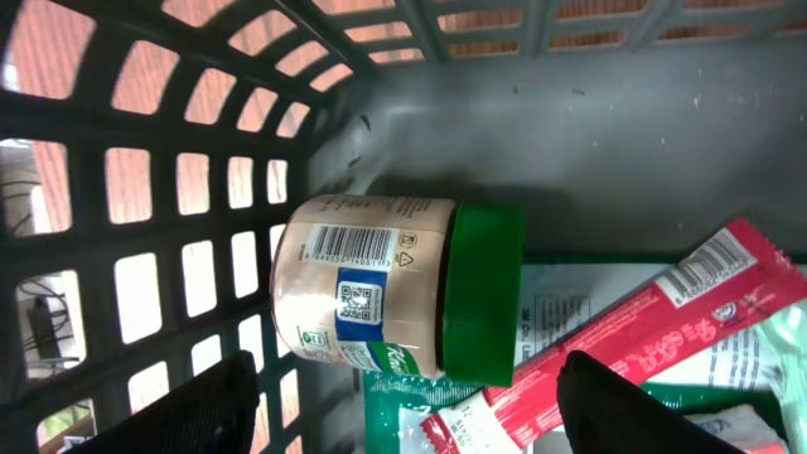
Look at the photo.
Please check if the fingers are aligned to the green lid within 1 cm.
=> no
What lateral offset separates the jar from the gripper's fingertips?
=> Roughly 0.2 cm to the left for the jar.
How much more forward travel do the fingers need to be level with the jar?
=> About 3.9 cm.
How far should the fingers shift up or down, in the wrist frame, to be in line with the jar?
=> Moving 0.3 cm up aligns it.
